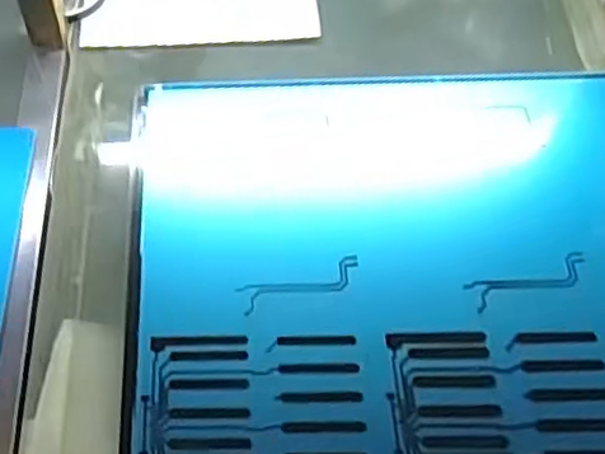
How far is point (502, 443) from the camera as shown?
20.35 inches

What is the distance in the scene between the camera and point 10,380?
0.50m

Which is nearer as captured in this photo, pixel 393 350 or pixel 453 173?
pixel 393 350

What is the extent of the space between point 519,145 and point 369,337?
0.677 ft

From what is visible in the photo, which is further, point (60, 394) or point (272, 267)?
point (272, 267)

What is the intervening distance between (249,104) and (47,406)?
285mm

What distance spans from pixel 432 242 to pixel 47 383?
0.955 feet

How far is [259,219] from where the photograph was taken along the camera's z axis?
1.890ft

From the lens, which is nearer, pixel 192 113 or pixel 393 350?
pixel 393 350

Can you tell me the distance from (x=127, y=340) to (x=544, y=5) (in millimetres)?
480

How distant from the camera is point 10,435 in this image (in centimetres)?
48.8

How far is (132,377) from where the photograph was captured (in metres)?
0.51

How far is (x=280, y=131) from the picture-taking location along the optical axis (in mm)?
619

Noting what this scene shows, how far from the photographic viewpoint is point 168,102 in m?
0.62

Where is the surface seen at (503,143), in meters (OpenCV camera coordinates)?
(0.154, -0.067, 0.626)

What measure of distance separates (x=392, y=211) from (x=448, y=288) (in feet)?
0.23

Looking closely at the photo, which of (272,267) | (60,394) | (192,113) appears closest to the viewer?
(60,394)

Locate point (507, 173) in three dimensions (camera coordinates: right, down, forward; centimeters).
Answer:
(15.4, -4.3, 61.8)

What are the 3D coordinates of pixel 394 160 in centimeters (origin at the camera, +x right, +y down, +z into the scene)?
(6.9, -5.3, 61.3)

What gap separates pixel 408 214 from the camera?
23.31 inches

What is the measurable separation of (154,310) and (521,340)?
24.9 cm

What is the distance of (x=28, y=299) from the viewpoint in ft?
1.74

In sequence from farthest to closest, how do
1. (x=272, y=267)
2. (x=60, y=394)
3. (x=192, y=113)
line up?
1. (x=192, y=113)
2. (x=272, y=267)
3. (x=60, y=394)
